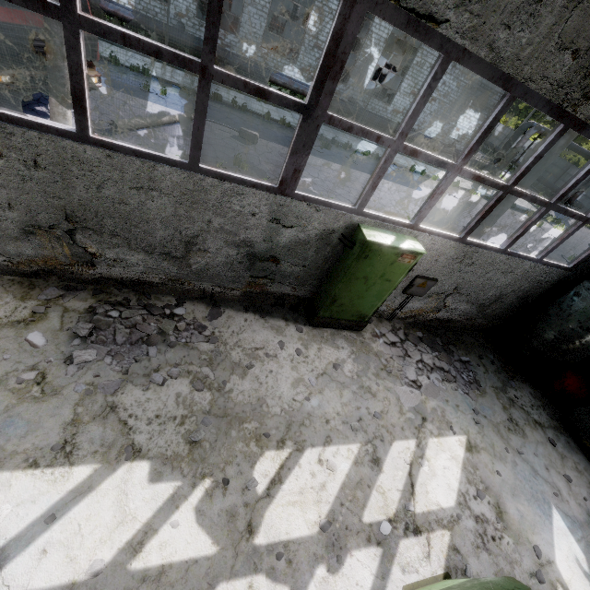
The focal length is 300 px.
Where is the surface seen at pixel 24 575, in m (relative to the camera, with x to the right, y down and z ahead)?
(-2.68, 2.78, 2.92)

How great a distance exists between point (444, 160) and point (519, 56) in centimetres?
140

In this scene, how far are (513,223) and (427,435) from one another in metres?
21.0

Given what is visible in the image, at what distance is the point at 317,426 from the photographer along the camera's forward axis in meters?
5.10

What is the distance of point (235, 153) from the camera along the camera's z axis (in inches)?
463

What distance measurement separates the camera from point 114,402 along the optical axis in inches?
167

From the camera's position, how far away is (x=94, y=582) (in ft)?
10.0

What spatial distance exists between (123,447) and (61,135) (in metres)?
4.05

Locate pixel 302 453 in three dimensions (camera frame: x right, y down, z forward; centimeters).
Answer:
(12, 252, 470)

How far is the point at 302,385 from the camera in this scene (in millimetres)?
5539

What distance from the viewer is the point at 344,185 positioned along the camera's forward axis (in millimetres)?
13688

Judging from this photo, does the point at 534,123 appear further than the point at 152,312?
Yes

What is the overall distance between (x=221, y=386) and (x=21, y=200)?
3919mm

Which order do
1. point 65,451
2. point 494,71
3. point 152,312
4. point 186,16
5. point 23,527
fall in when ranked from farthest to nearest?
point 186,16 → point 152,312 → point 494,71 → point 65,451 → point 23,527

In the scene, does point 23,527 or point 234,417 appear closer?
point 23,527

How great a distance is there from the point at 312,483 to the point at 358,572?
1.14 metres

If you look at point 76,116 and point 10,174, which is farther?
point 10,174

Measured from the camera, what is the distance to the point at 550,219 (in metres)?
25.3

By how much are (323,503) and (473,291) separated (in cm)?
618

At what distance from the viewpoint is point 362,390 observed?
597cm

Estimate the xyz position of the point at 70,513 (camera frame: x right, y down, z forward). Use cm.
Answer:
(-253, 246, 333)

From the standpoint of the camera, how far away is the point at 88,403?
411 cm

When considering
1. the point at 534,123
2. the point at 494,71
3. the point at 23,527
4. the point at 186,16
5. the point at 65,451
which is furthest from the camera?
the point at 534,123
